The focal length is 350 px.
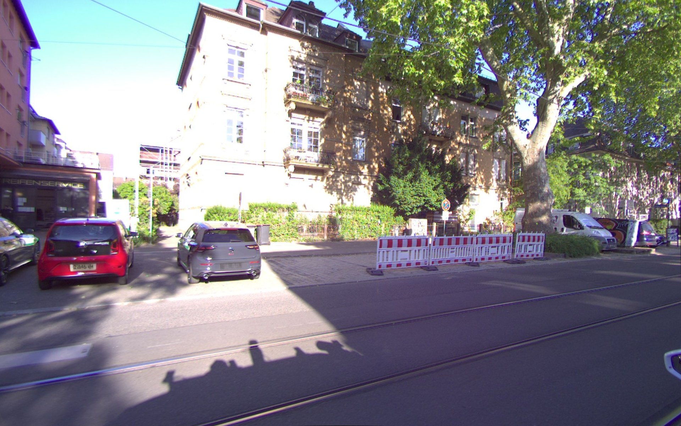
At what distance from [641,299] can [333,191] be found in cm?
1923

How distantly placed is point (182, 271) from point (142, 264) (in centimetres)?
171

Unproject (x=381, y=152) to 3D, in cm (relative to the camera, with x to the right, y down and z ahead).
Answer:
(296, -470, 2725)

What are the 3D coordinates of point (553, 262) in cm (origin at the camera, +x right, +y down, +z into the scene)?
(828, 178, 1375)

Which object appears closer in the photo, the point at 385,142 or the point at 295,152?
the point at 295,152

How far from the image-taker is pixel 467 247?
1270 centimetres

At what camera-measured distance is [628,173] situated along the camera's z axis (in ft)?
163

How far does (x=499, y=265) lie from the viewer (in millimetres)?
12788

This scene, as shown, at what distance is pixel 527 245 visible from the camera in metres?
14.4

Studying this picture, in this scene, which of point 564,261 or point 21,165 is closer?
point 564,261

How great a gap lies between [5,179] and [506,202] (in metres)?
41.5

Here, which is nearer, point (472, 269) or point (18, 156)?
point (472, 269)

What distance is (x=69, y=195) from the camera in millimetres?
26200

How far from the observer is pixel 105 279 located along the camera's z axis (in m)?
8.37

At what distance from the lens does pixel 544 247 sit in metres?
16.1

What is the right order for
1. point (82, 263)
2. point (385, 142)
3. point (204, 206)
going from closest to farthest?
point (82, 263) → point (204, 206) → point (385, 142)

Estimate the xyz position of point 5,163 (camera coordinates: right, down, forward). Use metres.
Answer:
(-23.95, -3.54, 24.77)

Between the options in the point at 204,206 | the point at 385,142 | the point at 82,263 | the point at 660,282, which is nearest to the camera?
the point at 82,263

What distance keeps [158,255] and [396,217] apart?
15.3 metres

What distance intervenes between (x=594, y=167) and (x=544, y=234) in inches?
1406

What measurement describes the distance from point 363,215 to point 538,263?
429 inches

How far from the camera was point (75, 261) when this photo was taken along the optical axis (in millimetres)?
7555

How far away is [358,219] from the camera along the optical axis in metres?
21.8
